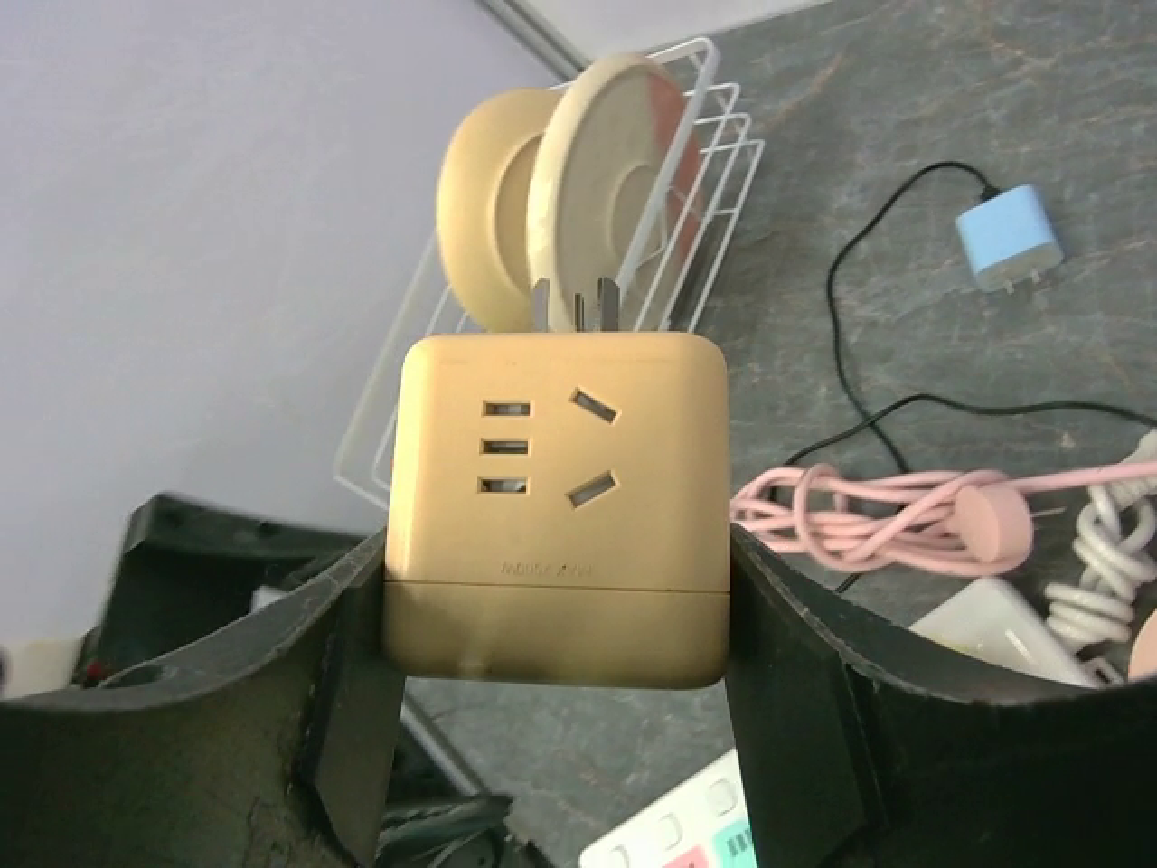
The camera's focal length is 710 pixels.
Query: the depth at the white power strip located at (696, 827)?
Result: Looks like 39.1 centimetres.
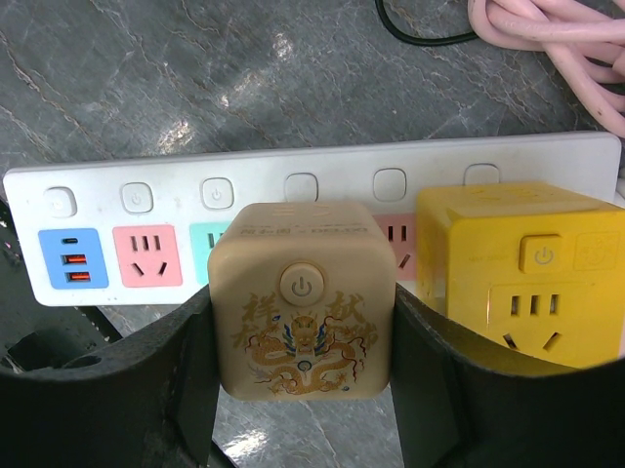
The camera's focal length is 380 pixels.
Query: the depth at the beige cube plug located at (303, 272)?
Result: Looks like 11.0 centimetres.
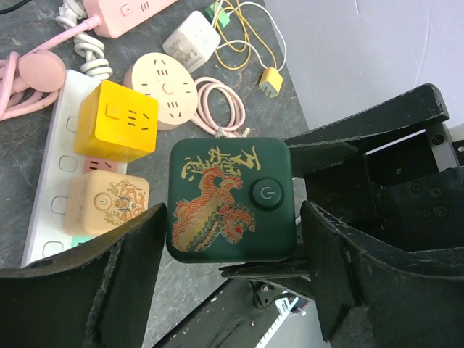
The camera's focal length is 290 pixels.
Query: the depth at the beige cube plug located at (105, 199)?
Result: Looks like 23.9 centimetres.
